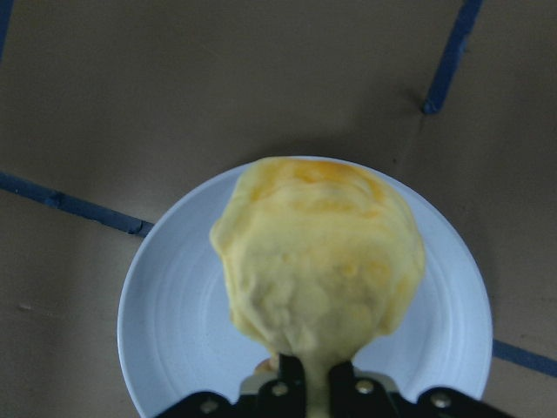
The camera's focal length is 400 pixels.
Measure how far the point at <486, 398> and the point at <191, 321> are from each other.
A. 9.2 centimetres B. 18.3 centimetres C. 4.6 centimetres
B
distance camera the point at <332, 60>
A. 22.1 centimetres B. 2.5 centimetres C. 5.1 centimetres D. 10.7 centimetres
A
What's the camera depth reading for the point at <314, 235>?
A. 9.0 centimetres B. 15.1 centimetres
B
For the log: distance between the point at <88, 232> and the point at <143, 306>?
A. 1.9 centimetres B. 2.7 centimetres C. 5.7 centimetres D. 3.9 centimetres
C
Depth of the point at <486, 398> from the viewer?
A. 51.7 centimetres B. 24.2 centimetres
B
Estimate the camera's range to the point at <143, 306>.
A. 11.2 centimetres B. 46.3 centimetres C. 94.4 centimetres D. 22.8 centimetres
D
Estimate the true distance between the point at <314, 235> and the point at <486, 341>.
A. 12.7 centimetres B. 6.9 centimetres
A
